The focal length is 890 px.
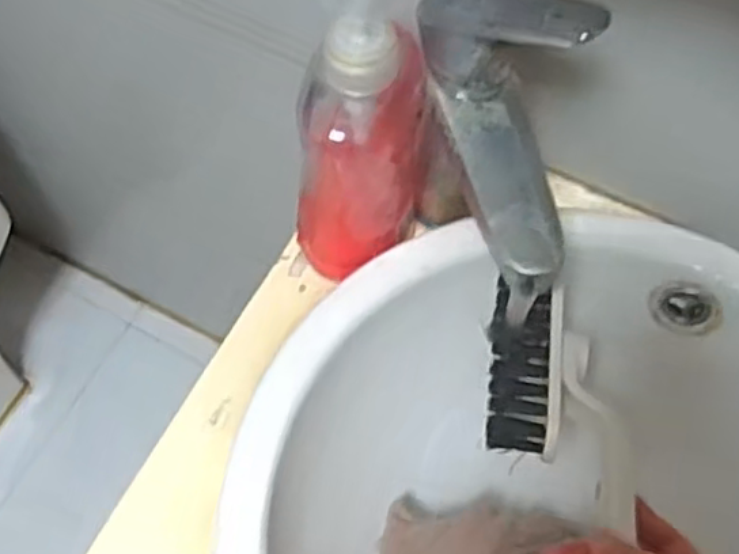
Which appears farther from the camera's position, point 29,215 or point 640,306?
point 29,215

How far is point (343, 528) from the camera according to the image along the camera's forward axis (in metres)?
0.547

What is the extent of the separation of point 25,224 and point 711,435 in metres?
1.159

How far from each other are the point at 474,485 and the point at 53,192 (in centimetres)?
101.3

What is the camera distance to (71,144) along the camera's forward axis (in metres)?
1.384

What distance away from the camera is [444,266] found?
533 millimetres

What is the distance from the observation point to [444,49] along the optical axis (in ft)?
1.431

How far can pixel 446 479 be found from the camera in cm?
60.3

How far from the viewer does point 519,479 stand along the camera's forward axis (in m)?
0.610

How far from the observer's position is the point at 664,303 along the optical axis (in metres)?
0.554

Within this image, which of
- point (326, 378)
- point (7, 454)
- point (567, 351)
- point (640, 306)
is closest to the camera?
point (567, 351)

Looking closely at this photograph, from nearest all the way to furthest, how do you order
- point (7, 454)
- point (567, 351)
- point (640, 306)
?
1. point (567, 351)
2. point (640, 306)
3. point (7, 454)

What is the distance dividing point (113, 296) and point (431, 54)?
109.2 centimetres

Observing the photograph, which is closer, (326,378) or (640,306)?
(326,378)

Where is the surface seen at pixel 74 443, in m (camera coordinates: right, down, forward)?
(-0.468, 0.263, 1.401)

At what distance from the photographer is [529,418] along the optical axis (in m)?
0.452

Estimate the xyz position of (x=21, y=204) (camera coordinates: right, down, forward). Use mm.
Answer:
(-550, -115, 1385)

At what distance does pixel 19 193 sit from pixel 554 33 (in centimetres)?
118.3

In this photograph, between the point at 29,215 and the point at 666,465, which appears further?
the point at 29,215

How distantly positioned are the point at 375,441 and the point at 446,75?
23.0 centimetres

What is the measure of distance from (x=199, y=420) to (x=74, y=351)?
957mm

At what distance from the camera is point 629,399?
56.4 cm

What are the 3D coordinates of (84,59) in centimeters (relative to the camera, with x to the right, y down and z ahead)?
(-43.2, -33.1, 132.8)
